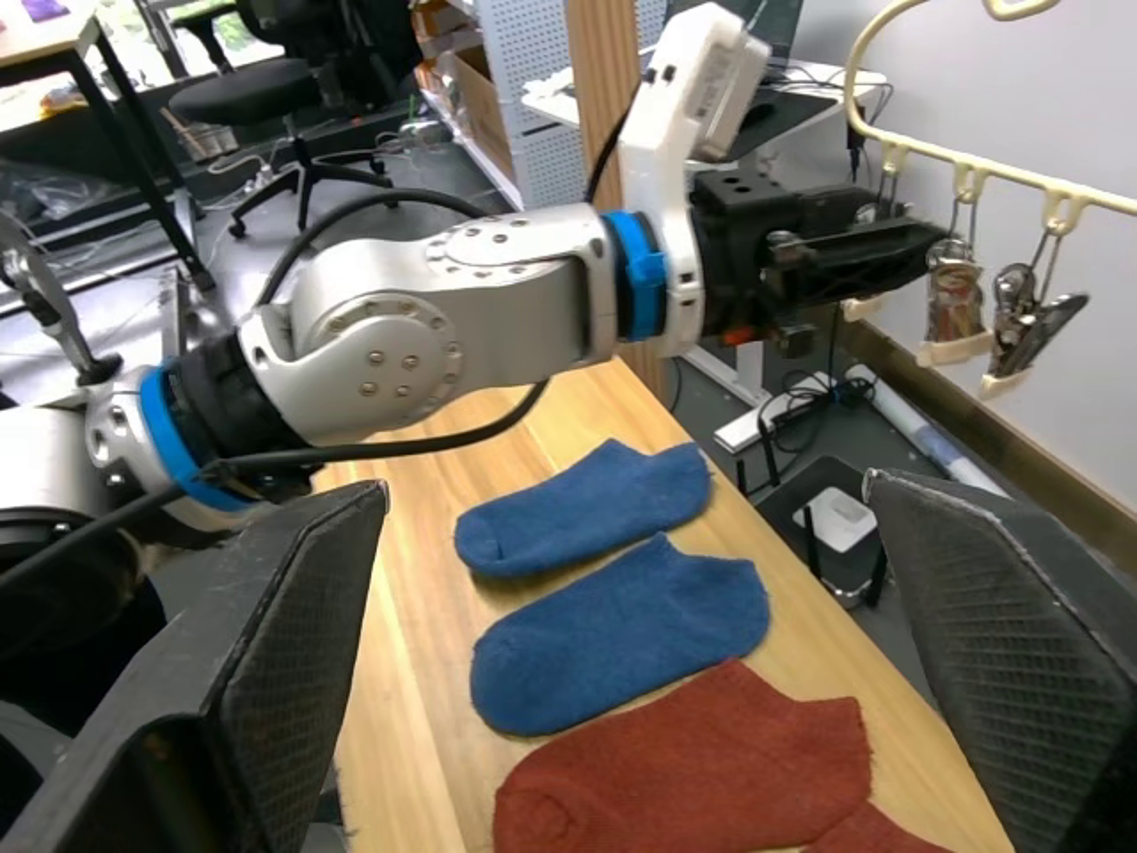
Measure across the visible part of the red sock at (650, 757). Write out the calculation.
Physical size ~ 16.6 cm
Edge pixels: (530, 757), (869, 757)
Size in the image = 869 - 530 = 339 px
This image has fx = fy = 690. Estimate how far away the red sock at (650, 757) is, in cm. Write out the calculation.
Distance = focal length * physical size / size in the image = 690 * 16.6 / 339 = 33.8 cm
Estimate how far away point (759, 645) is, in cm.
38.3
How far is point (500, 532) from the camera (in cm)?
46.0
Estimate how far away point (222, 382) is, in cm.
24.1
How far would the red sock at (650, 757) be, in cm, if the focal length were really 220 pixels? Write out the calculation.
Distance = focal length * physical size / size in the image = 220 * 16.6 / 339 = 10.8 cm
